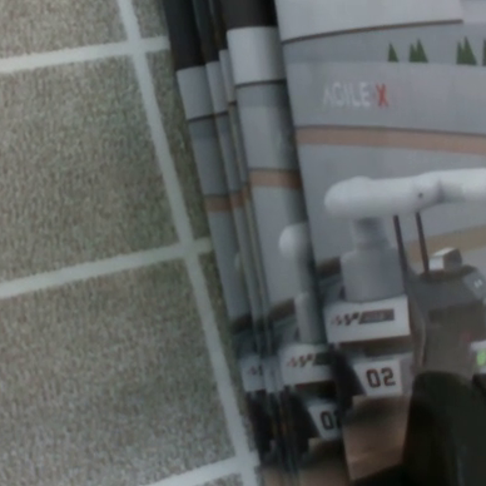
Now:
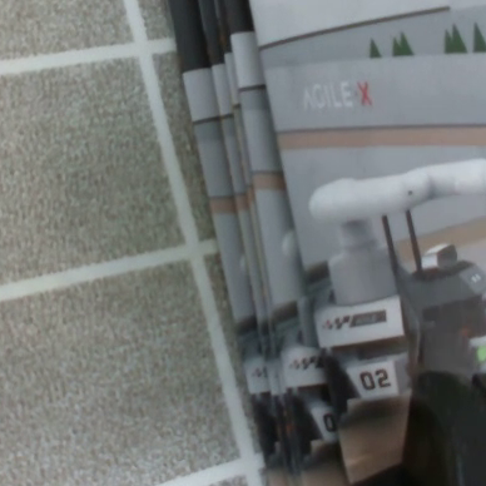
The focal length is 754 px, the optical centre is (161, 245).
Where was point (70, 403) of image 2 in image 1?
[65, 402]
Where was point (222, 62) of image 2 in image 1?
[216, 59]
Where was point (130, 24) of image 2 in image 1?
[124, 22]
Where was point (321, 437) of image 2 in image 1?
[318, 435]
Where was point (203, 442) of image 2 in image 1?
[198, 441]
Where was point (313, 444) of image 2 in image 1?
[311, 441]
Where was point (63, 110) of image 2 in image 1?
[56, 109]
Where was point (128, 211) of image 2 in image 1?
[122, 209]
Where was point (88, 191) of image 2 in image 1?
[82, 189]
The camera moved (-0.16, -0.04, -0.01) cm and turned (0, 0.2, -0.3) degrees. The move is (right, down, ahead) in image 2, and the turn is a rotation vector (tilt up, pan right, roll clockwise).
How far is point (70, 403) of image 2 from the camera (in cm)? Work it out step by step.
Match in image 1: (65, 402)
Lens distortion: small
With the camera's turn undone = (65, 402) rotated by (0, -0.2, 0.3) degrees = (62, 402)
Disparity in x = 62 - 70 = -8 px, too small to triangulate
Depth ≈ 13.5 cm
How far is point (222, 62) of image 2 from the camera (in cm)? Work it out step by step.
Match in image 1: (216, 59)
Lens distortion: small
With the camera's turn undone = (216, 59) rotated by (0, -0.2, 0.3) degrees = (214, 59)
Disparity in x = 214 - 222 = -8 px, too small to triangulate
Depth ≈ 13.7 cm
